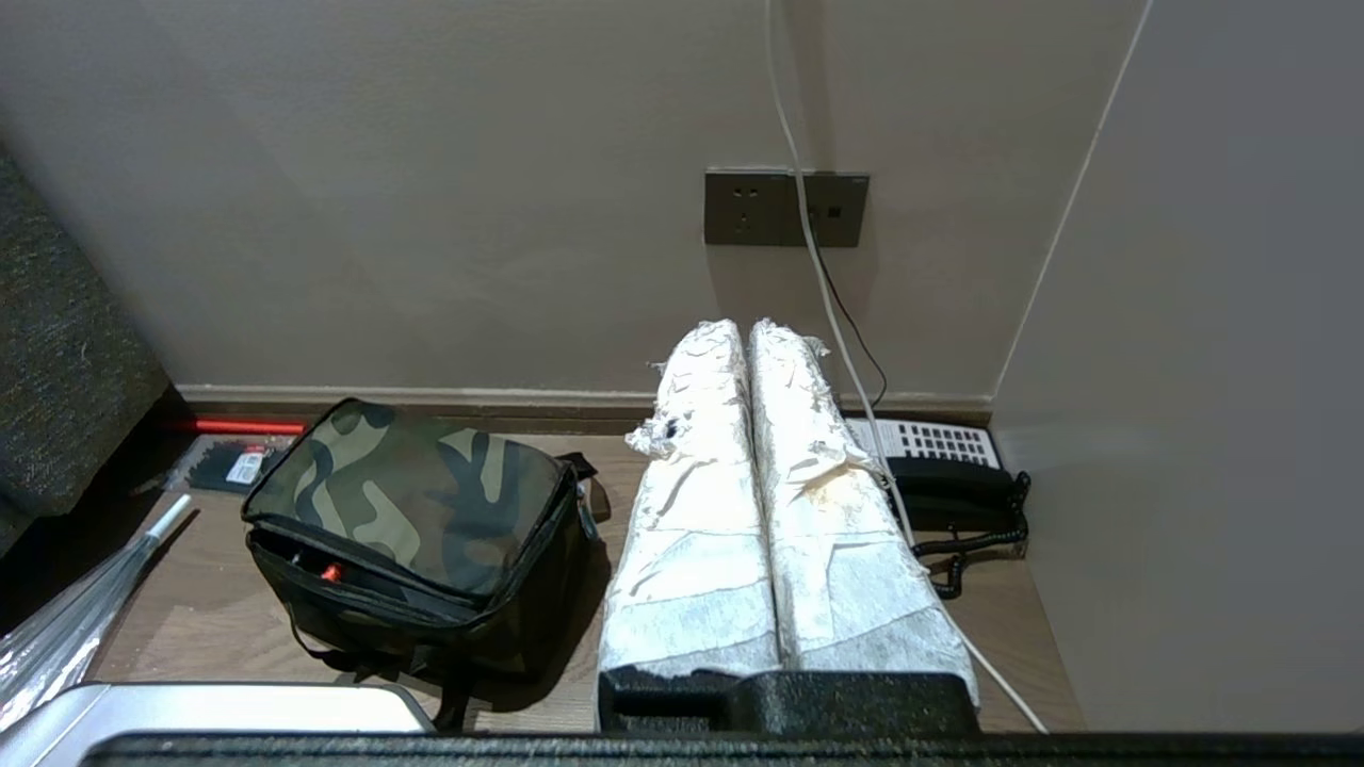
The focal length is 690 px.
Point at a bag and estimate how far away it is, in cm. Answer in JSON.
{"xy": [423, 541], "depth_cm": 68.5}
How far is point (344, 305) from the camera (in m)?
0.88
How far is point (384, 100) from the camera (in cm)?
69.9
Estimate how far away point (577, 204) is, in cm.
77.5
